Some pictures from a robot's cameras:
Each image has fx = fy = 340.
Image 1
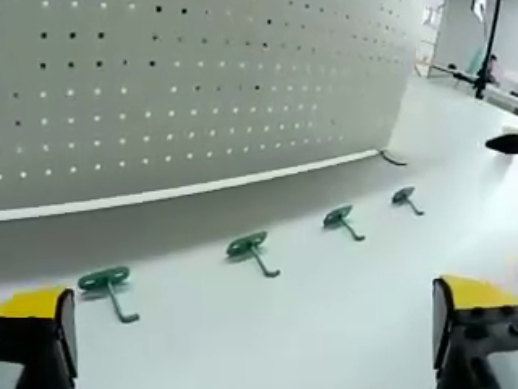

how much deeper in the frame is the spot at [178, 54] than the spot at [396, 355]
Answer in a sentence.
In this image, the spot at [178, 54] is behind the spot at [396, 355] by roughly 56 mm.
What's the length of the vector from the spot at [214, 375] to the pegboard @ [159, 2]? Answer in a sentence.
The distance separating the spot at [214, 375] and the pegboard @ [159, 2] is roughly 305 mm.
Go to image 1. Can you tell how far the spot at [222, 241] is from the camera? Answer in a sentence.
In camera coordinates, the spot at [222, 241] has a depth of 342 mm.
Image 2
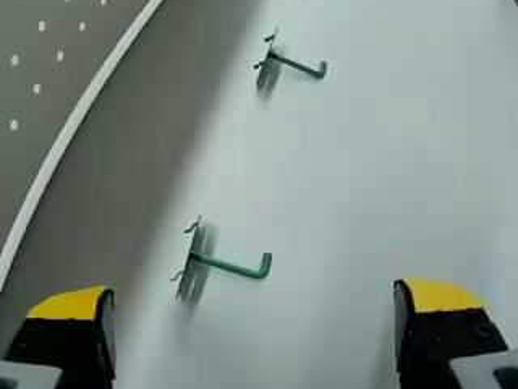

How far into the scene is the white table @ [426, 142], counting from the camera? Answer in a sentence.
Judging by eye, the white table @ [426, 142] is 201 mm from the camera.
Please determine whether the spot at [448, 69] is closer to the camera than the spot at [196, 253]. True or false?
False
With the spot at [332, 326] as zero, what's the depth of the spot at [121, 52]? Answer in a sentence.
Relative to the camera, the spot at [121, 52] is deeper than the spot at [332, 326] by 63 mm.
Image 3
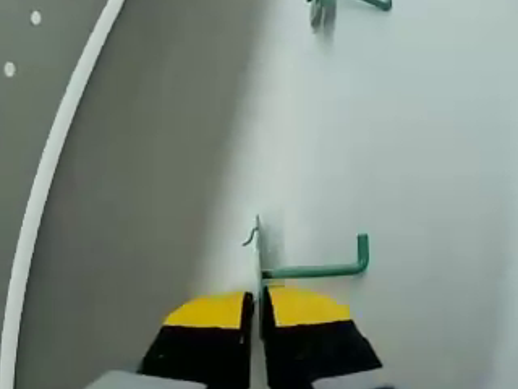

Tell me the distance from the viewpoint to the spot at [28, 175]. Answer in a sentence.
The spot at [28, 175] has a depth from the camera of 133 mm.
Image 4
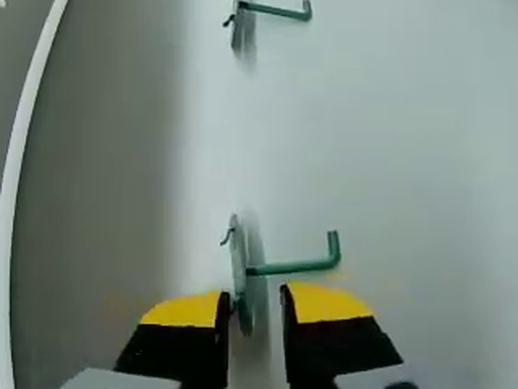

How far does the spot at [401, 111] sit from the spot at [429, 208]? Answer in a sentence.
Between the spot at [429, 208] and the spot at [401, 111], the distance is 47 mm.
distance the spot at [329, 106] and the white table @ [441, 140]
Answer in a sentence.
The straight-line distance between the spot at [329, 106] and the white table @ [441, 140] is 56 mm.
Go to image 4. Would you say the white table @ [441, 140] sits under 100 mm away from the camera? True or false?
False
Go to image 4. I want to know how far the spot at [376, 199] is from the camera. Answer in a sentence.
The spot at [376, 199] lies at roughly 138 mm from the camera.
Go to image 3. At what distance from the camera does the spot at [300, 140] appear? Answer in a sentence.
The estimated depth of the spot at [300, 140] from the camera is 142 mm.
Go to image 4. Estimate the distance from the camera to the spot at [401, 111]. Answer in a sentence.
Relative to the camera, the spot at [401, 111] sits at a depth of 147 mm.
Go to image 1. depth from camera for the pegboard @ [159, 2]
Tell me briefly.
Measured from the camera, the pegboard @ [159, 2] is 262 mm away.
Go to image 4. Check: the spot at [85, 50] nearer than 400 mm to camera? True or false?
True
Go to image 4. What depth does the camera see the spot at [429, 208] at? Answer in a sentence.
Judging by eye, the spot at [429, 208] is 136 mm from the camera.
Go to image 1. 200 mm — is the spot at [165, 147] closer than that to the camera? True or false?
False
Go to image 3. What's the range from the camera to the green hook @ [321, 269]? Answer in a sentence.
Looking through the camera, the green hook @ [321, 269] is about 132 mm away.
